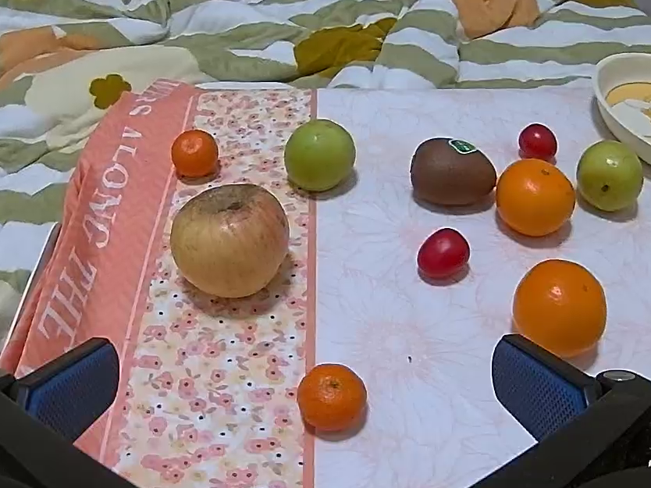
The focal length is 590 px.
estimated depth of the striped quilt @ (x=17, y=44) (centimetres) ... 93.5
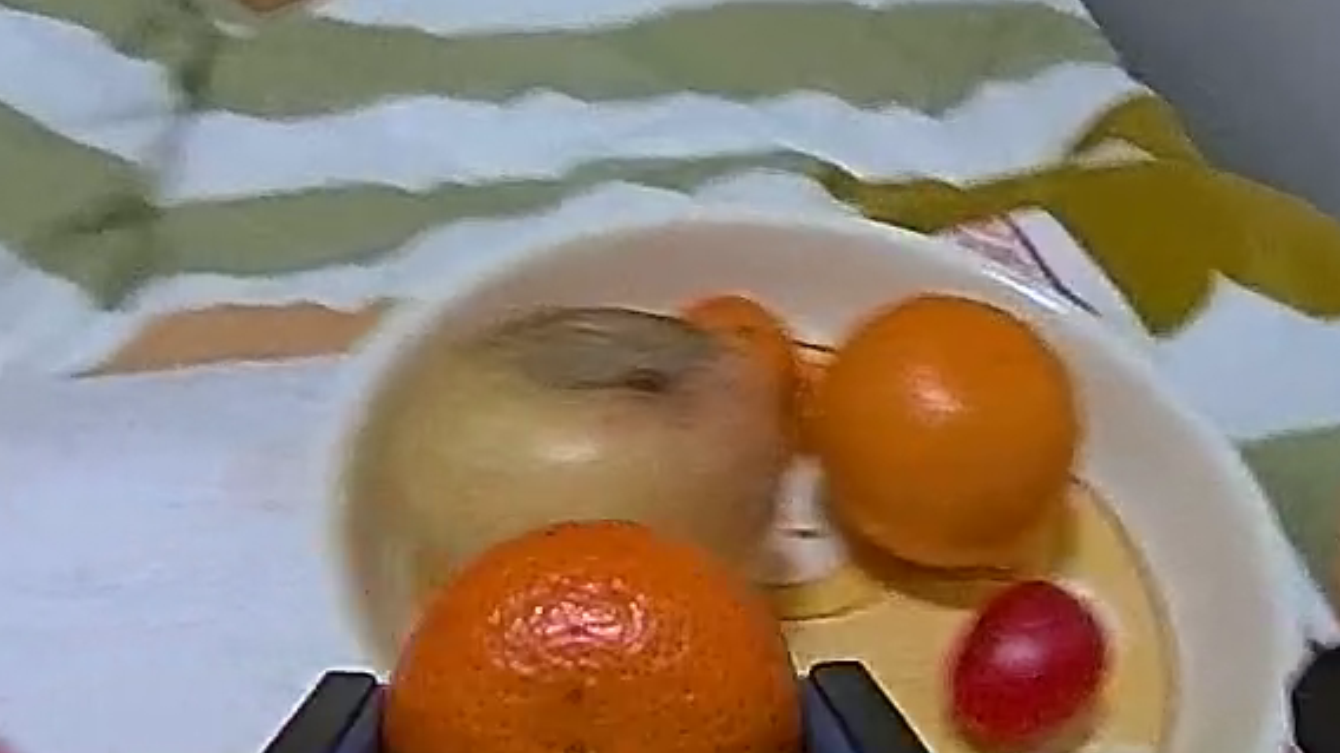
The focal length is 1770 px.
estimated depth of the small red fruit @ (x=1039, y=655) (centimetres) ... 32.6
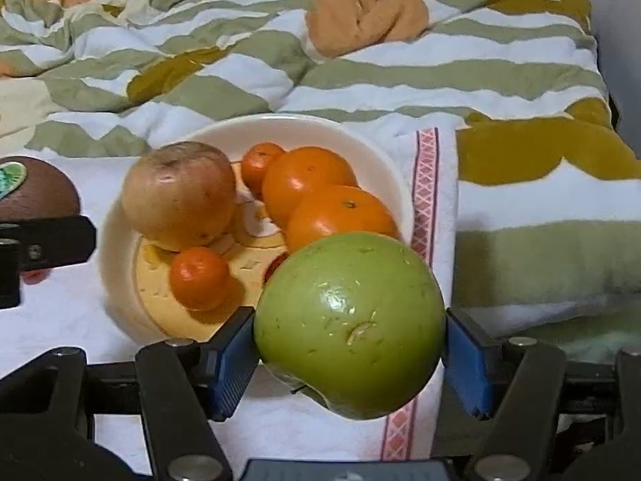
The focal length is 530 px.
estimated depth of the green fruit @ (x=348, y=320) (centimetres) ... 11.5
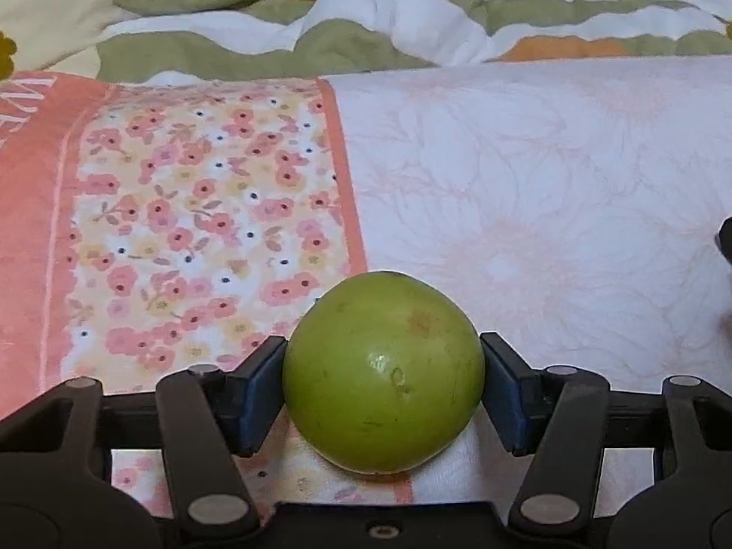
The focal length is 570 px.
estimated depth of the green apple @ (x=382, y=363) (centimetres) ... 12.0
